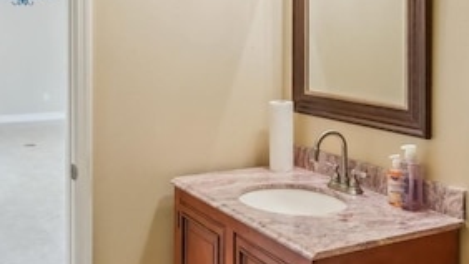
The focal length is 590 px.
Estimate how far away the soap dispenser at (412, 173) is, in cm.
181.9
